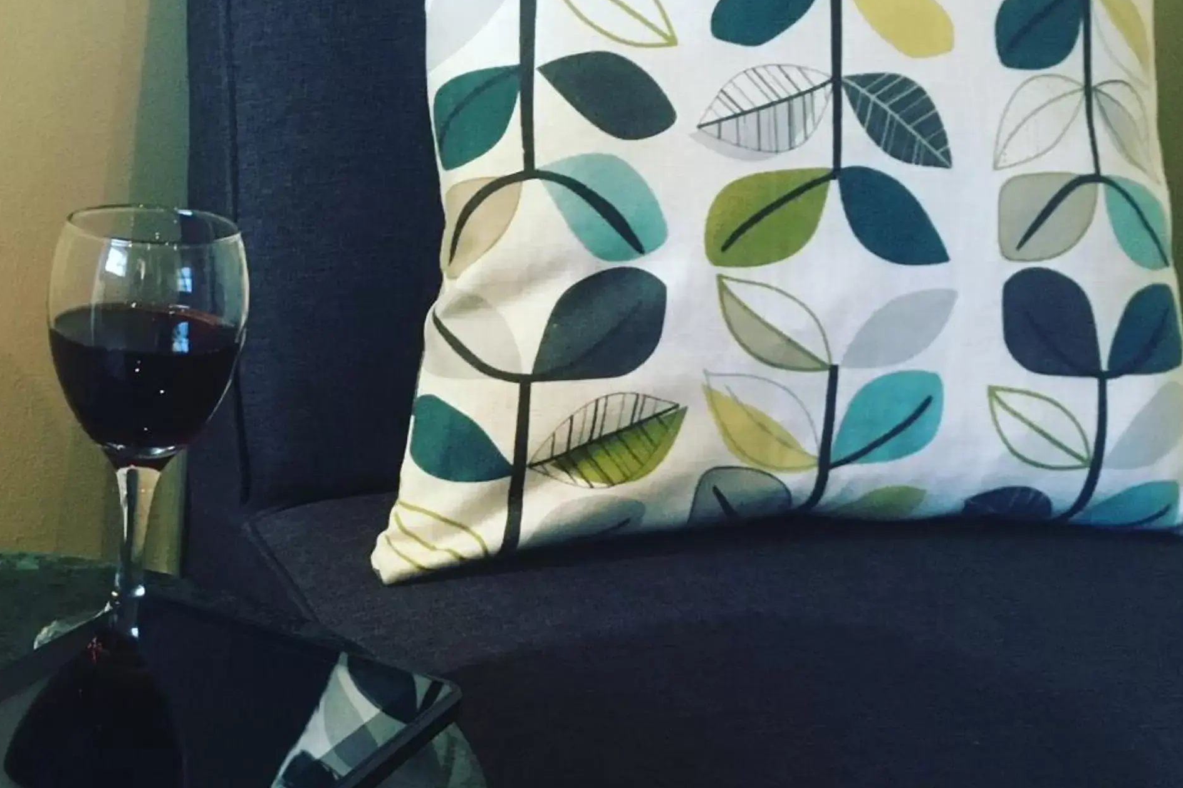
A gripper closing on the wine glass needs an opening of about 62 millimetres.
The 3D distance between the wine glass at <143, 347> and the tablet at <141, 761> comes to 137 millimetres.
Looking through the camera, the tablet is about 878 millimetres away.
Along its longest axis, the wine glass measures 141 millimetres.
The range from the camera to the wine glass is 920 millimetres.
